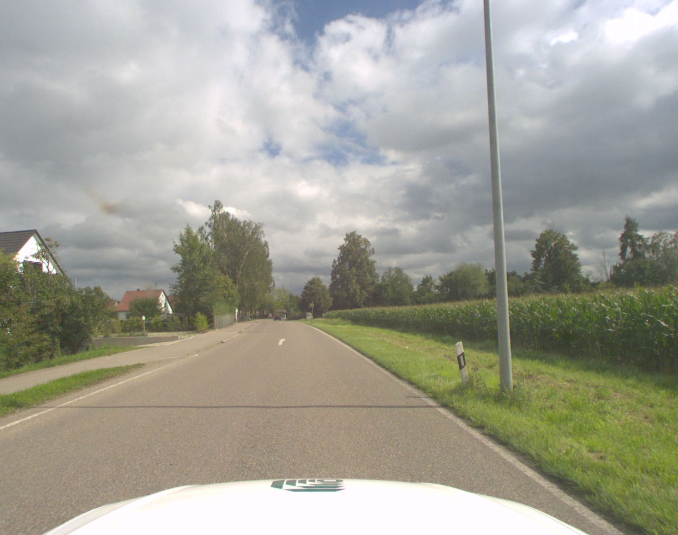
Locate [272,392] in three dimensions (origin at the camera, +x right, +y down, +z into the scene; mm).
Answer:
(-1349, 2431, 8416)

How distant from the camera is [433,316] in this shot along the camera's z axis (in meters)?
28.9

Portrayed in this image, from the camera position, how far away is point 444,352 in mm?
17254

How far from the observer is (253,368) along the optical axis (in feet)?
40.0

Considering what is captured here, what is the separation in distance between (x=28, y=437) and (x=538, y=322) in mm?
15766

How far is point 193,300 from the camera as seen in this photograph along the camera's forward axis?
39.7 metres

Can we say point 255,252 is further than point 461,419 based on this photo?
Yes

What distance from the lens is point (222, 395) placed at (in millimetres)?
8252

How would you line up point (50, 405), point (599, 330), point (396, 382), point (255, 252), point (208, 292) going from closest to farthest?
point (50, 405) < point (396, 382) < point (599, 330) < point (208, 292) < point (255, 252)

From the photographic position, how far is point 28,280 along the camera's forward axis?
18970 mm

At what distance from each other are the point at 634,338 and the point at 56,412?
525 inches

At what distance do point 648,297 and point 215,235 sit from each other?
60.3m

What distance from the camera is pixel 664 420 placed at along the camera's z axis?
251 inches

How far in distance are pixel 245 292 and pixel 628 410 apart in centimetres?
6209

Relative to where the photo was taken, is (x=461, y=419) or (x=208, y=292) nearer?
(x=461, y=419)

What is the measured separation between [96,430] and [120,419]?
57 centimetres

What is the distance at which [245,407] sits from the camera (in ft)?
23.0

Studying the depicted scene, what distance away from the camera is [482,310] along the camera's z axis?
2135 centimetres

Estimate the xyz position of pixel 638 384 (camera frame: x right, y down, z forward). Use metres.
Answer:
(5.90, 2.33, 9.17)

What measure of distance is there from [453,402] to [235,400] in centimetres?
370

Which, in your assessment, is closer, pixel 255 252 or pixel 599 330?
pixel 599 330

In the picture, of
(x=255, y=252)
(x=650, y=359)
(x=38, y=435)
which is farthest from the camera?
(x=255, y=252)

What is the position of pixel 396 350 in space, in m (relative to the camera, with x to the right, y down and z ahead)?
(2.15, 3.21, 17.16)
